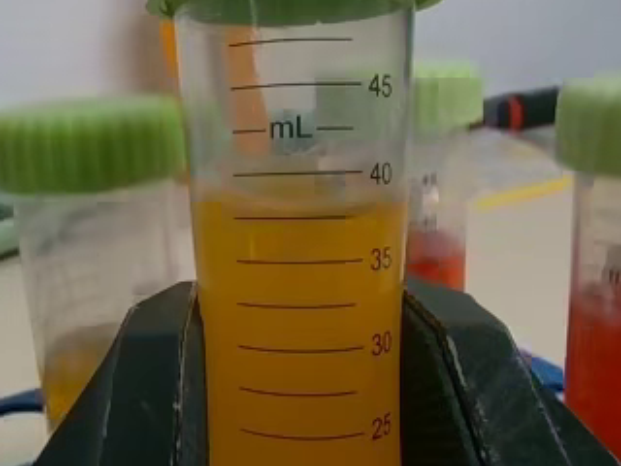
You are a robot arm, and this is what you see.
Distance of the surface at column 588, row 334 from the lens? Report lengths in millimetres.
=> 126mm.
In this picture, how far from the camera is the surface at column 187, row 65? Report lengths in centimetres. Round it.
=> 9cm.
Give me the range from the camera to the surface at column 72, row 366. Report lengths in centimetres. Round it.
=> 14cm.
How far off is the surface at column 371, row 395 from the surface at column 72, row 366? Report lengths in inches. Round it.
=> 3in.
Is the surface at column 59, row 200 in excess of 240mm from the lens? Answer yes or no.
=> No.
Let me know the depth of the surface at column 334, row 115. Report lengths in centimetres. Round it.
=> 8cm.
